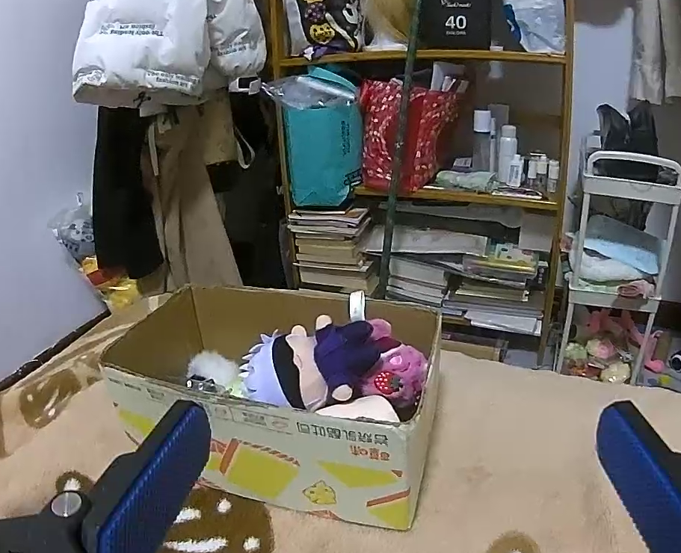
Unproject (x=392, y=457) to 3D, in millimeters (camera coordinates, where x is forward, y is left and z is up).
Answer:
(266, -30, -111)

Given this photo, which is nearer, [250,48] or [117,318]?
[117,318]

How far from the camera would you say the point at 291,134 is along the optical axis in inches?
41.55

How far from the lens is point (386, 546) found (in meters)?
0.29

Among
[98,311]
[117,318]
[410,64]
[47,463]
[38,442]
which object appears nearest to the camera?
[47,463]

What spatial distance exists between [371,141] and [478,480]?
865 millimetres

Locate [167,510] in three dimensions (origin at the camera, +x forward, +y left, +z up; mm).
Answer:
(84, 38, -49)

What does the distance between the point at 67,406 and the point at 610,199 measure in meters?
1.14

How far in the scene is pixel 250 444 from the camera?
0.980ft

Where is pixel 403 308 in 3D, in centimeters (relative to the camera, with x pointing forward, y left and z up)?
(38.2, -5.2, -2.6)

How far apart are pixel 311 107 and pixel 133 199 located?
0.51m

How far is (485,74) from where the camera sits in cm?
113.1

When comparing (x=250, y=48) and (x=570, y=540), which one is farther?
(x=250, y=48)

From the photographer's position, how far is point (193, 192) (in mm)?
1175

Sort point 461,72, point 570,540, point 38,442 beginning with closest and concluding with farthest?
point 570,540
point 38,442
point 461,72

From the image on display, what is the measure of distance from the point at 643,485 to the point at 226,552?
31.4 centimetres

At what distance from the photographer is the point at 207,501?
0.34 metres

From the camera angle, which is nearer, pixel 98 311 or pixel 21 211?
pixel 21 211

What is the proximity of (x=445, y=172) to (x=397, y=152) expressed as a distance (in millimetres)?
178

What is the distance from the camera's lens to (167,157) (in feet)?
3.61

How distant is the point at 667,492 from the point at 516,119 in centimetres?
119.2

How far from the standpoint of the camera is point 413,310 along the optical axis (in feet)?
1.25

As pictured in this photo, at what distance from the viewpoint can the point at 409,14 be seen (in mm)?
918
